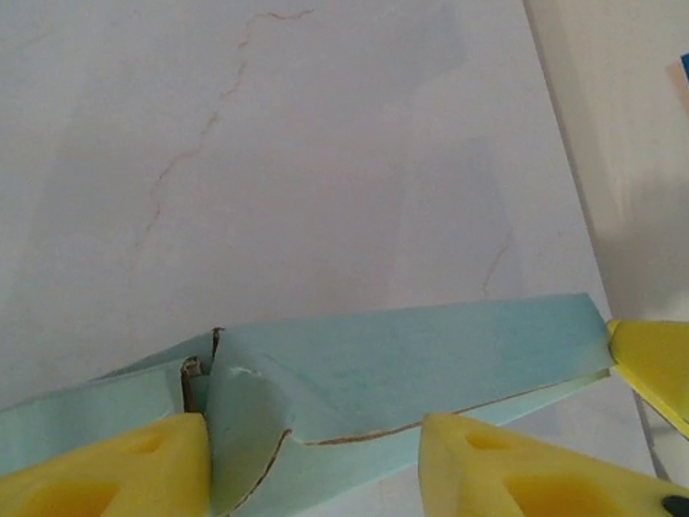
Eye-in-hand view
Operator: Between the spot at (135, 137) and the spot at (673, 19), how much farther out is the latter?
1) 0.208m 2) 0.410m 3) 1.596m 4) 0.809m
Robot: 2) 0.410m
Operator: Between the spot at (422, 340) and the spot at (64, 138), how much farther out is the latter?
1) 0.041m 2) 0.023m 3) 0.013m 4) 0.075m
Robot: 4) 0.075m
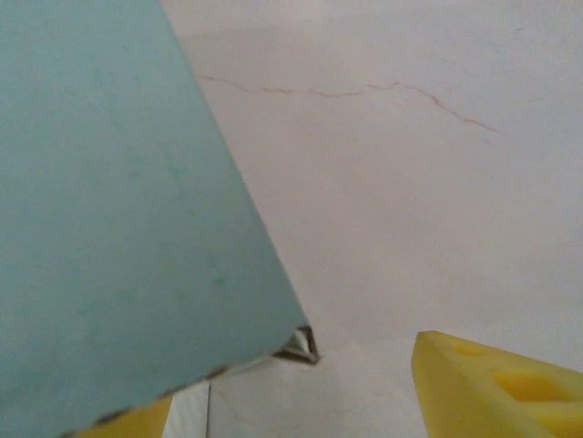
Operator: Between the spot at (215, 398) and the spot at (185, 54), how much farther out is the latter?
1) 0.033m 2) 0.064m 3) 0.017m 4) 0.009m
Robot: 2) 0.064m
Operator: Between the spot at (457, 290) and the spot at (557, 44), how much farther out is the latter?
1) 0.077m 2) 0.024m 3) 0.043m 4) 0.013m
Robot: 1) 0.077m
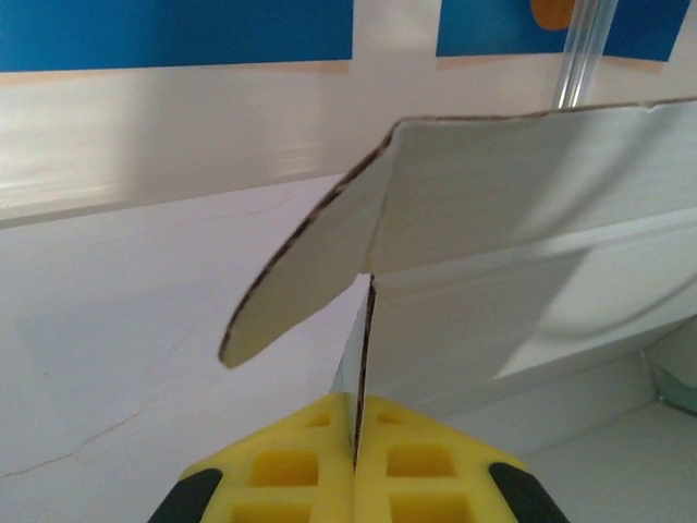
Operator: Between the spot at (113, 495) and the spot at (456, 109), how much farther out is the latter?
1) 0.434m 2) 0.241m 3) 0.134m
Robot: 1) 0.434m
